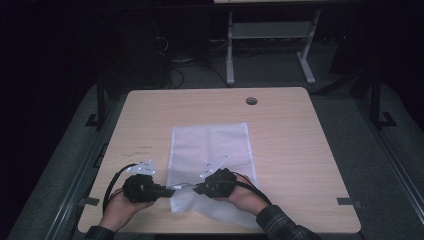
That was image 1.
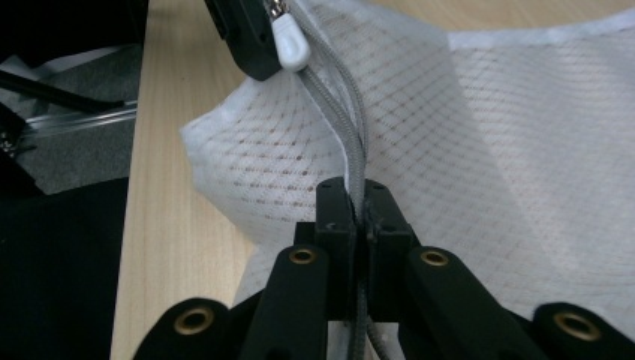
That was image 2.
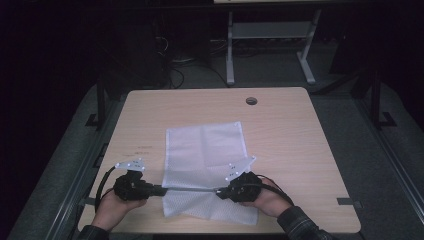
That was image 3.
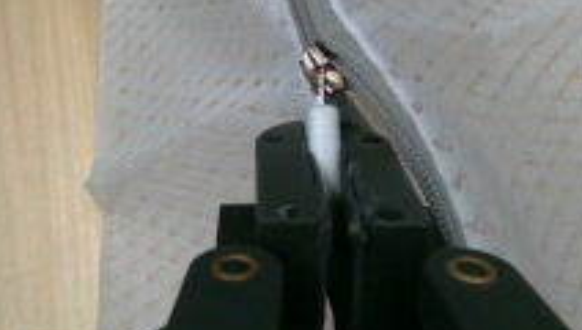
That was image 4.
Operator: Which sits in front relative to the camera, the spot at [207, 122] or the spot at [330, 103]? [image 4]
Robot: spot at [330, 103]
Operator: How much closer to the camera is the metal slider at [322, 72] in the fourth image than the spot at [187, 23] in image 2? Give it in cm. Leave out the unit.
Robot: 15.6
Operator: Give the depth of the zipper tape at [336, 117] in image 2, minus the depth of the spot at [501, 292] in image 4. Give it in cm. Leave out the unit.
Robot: 3.4
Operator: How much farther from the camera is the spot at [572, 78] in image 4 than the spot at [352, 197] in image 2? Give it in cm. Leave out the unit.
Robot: 6.4
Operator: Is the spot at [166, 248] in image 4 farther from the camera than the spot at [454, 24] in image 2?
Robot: nope
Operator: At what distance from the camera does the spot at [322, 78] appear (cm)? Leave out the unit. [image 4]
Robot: 9.6
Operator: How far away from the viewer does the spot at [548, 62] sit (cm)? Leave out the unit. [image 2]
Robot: 19.8
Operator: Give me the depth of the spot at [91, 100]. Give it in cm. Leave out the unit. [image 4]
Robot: 17.6
